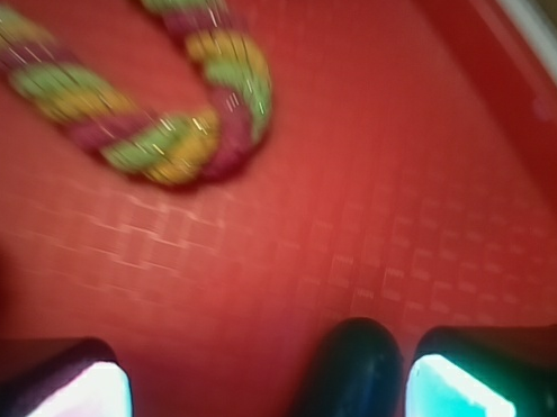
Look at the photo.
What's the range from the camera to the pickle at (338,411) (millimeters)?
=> Approximately 84 mm.
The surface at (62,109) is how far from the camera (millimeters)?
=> That's 94 mm.
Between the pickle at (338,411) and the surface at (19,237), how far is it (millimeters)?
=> About 95 mm, straight-line.
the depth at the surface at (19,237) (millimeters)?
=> The surface at (19,237) sits about 96 mm away.
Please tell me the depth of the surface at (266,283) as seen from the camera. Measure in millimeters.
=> The depth is 106 mm.
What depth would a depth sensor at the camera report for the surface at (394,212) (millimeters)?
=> Approximately 119 mm.
